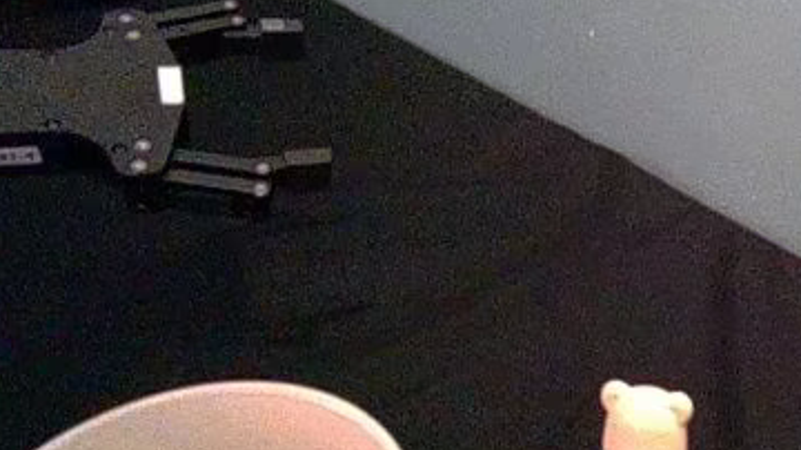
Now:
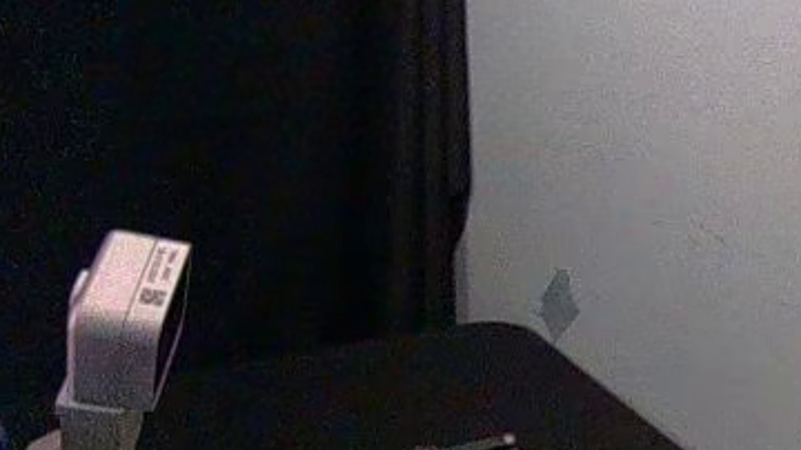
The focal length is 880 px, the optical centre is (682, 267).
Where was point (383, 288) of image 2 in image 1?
out of view
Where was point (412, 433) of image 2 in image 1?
hidden
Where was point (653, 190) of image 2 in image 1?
out of view
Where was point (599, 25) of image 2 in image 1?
out of view
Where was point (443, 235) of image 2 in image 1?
out of view
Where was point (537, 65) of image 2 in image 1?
out of view
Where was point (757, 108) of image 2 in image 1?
out of view
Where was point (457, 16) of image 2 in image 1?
out of view
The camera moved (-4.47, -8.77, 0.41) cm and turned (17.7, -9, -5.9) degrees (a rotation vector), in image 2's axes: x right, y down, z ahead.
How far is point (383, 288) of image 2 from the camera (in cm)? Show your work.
Match in image 1: out of view, so can't triangulate
Depth by eye ≈ 98.3 cm
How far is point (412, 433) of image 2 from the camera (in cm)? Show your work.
Match in image 1: hidden, so can't triangulate
Depth by eye ≈ 69.9 cm
